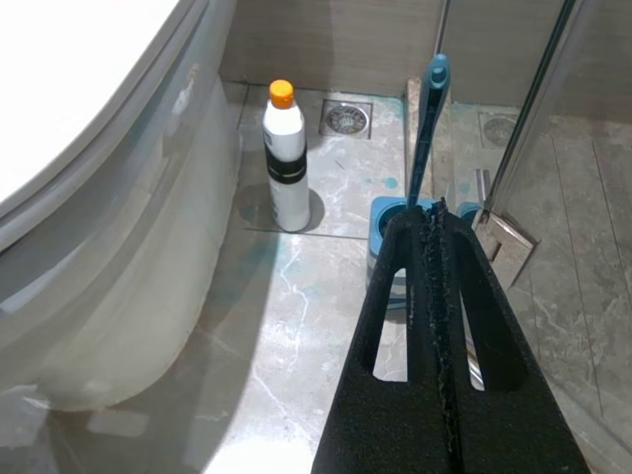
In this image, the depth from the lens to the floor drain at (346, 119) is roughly 1.076 meters.
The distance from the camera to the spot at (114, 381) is 0.708 meters.
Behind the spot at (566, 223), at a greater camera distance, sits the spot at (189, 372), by 0.326 meters.
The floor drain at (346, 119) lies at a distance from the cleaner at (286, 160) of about 0.343 meters.
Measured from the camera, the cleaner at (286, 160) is 0.775 meters away.
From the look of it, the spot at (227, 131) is 0.919 meters from the camera.
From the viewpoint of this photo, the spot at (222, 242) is 0.900 meters away.
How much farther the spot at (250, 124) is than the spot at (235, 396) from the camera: 0.294 meters.
